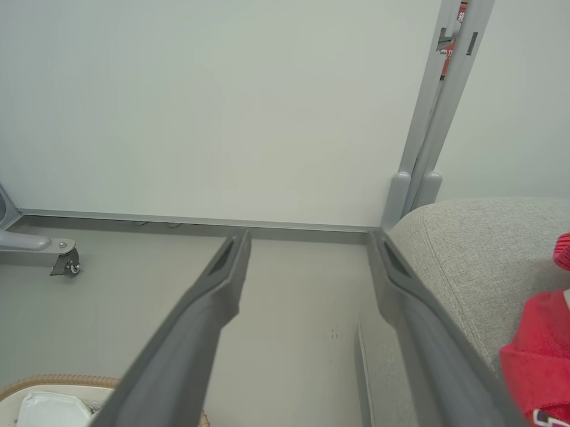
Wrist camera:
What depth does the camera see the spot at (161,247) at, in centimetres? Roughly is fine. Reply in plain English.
The spot at (161,247) is at a depth of 76 cm.
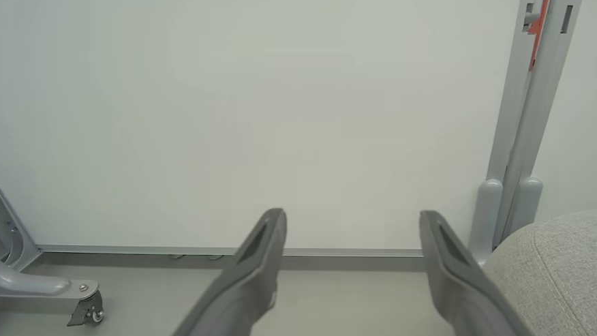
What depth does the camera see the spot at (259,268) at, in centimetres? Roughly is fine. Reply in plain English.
The spot at (259,268) is at a depth of 8 cm.
